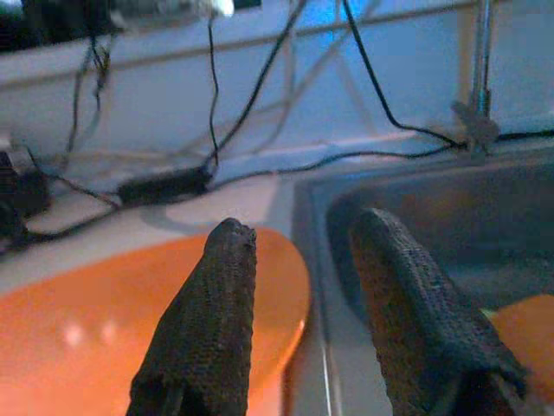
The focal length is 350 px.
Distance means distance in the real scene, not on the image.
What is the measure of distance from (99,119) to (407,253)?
586mm

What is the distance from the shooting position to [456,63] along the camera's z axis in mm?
485

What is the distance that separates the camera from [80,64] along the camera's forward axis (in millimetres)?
510

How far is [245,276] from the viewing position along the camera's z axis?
0.261 feet

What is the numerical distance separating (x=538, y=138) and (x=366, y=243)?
1.867 feet

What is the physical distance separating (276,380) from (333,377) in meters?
0.030

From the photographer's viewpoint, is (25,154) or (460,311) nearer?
(460,311)

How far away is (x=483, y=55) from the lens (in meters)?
0.452

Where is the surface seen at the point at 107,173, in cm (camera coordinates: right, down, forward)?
(-28.5, -6.0, 58.2)

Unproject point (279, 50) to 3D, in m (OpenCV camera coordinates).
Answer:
(0.000, -0.220, 0.484)

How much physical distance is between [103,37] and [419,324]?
22.80 inches

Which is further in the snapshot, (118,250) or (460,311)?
(118,250)

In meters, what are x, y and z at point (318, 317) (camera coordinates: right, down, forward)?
(0.025, 0.069, 0.227)

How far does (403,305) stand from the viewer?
6.7 centimetres

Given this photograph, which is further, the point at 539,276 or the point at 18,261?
the point at 539,276

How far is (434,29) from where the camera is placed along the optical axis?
47.1cm

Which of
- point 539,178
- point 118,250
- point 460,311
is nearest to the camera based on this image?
point 460,311

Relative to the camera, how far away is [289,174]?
21.56 inches

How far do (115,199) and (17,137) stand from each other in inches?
8.09

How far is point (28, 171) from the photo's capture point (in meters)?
0.545

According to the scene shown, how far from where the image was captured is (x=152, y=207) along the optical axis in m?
0.503

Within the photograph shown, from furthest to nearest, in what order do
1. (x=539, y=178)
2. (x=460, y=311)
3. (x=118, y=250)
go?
(x=539, y=178), (x=118, y=250), (x=460, y=311)

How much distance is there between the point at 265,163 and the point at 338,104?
0.469 ft
